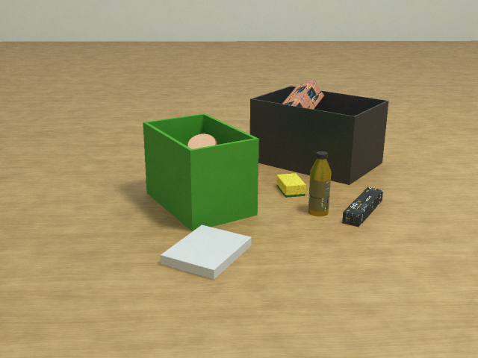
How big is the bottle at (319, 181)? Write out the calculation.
Real span ≈ 17.9 cm
Edge pixels: (318, 216), (321, 152)
Span in the image = sqrt((321 - 318)^2 + (216 - 152)^2) = 64 px
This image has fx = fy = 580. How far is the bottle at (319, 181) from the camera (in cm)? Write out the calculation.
Distance = focal length * real span / span in the image = 580 * 17.9 / 64 = 162.2 cm
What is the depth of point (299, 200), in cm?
168.5
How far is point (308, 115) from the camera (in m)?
1.814
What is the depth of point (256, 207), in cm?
157.5
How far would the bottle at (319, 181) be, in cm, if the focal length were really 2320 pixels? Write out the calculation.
Distance = focal length * real span / span in the image = 2320 * 17.9 / 64 = 648.9 cm
